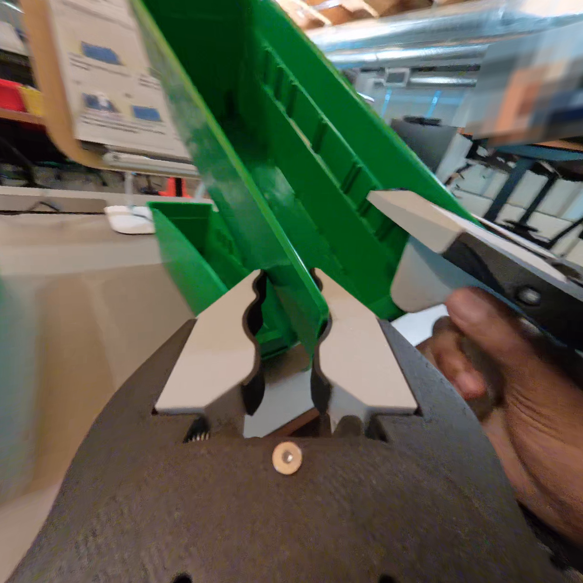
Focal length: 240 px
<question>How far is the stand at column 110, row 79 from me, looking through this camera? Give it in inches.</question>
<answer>Roughly 15.5 in.</answer>
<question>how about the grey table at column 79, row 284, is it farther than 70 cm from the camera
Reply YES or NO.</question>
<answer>NO.</answer>
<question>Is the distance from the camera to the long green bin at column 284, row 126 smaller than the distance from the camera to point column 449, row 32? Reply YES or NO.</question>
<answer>YES.</answer>
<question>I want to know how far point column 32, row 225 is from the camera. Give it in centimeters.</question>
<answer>Roughly 43.6 cm.</answer>
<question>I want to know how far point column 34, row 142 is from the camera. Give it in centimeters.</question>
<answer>Roughly 149.5 cm.</answer>
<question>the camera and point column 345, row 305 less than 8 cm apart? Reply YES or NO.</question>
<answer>NO.</answer>
